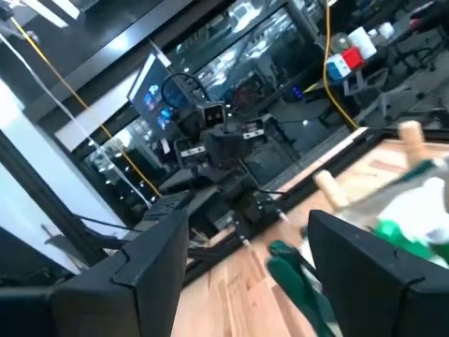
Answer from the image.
* **depth to the green spray bottle seen at column 434, row 229 (centimetres):** 21.2
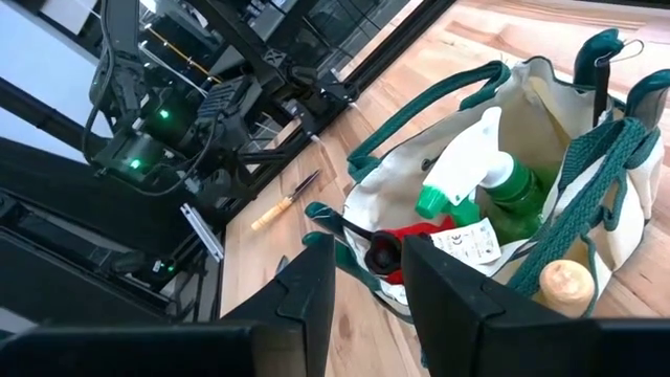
* **depth to the green spray bottle (centimetres):** 21.9
